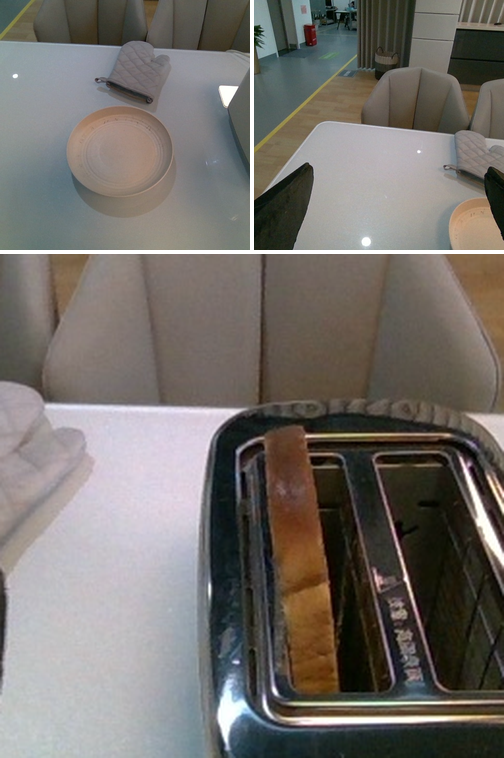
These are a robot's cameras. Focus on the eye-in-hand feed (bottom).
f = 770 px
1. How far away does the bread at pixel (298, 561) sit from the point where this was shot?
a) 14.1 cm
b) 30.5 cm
b
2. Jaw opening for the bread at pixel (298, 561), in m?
0.021 m.
